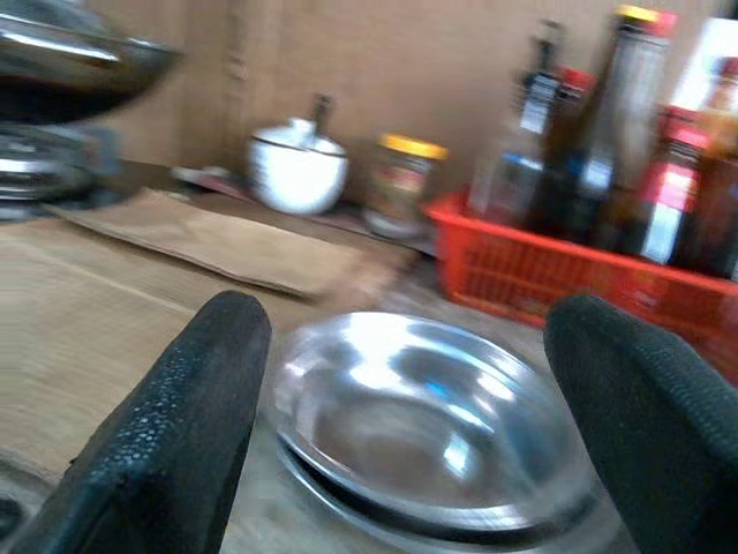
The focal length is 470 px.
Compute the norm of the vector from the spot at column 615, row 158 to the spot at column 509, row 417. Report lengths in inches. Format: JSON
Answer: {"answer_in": 10.8}
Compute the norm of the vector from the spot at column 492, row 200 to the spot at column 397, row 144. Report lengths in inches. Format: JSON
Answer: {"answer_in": 6.3}
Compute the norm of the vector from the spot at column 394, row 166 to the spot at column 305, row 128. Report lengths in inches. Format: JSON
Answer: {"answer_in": 5.2}
